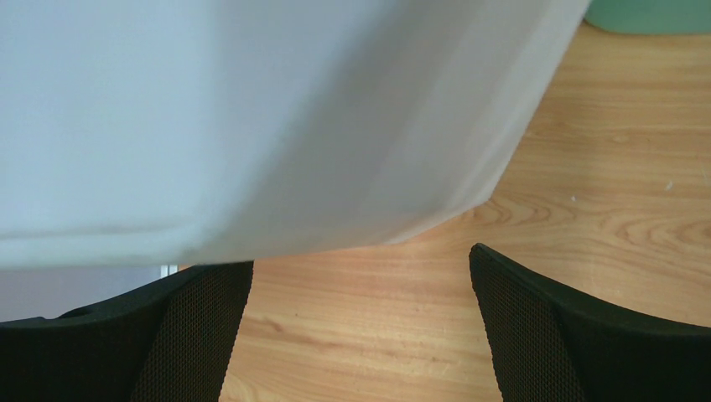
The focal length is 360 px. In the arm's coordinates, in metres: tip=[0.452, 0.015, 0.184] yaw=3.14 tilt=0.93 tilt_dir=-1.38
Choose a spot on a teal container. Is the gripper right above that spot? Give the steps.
Teal container: at (675, 21)
Spot straight below the gripper: (410, 232)
Error right in the picture: about 0.177 m
Error up in the picture: about 0.145 m
Picture right, in the arm's axes = (cos(yaw), sin(yaw)) = (cos(3.14), sin(3.14)) = (-1.000, 0.002)
Picture up, in the arm's axes = (-sin(yaw), cos(yaw)) = (-0.002, -1.000)
Move = error right * picture right + error up * picture up = 0.177 * (-1.000, 0.002) + 0.145 * (-0.002, -1.000) = (-0.177, -0.145) m
Goal = tip + move = (0.452, 0.015) + (-0.177, -0.145) = (0.275, -0.130) m
Distance to move = sqrt((-0.177)^2 + (-0.145)^2) = 0.229 m
Lined up (within 0.02 m)? 0.229 >= 0.02, so no
